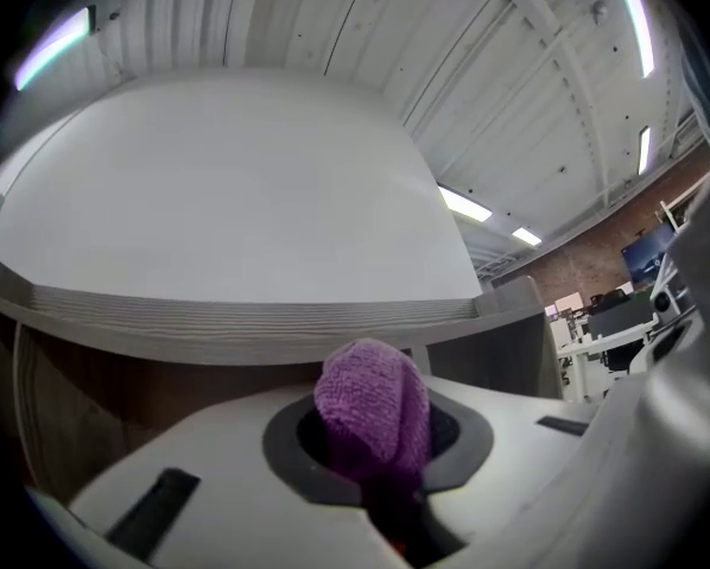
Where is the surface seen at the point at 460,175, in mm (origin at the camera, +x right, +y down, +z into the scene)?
(1239, -1307, 1737)

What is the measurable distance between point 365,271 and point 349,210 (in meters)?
0.135

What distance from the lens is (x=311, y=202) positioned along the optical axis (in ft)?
1.024

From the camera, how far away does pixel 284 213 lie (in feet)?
0.920

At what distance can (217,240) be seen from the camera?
220mm

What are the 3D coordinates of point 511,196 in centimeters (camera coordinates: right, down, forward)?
(236.8, -135.0, 201.5)

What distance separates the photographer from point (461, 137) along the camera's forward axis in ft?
4.226

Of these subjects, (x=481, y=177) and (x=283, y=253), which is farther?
(x=481, y=177)

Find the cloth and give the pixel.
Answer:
(373, 404)

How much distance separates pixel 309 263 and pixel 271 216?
0.340 feet

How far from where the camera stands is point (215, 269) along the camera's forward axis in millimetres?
206

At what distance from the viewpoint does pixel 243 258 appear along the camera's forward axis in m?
0.227

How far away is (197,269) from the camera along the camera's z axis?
19.5 cm

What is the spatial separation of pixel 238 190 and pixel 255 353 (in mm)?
315

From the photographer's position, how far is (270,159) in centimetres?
31.5

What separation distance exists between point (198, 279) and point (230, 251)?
2.29 inches

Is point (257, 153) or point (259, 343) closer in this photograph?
point (259, 343)
